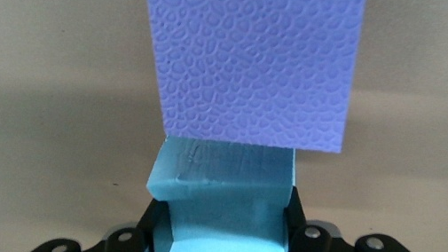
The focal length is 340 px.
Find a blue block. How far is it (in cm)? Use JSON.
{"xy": [255, 19], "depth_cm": 9.9}
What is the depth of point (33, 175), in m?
0.250
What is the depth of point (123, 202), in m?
0.248
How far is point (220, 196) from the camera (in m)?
0.137
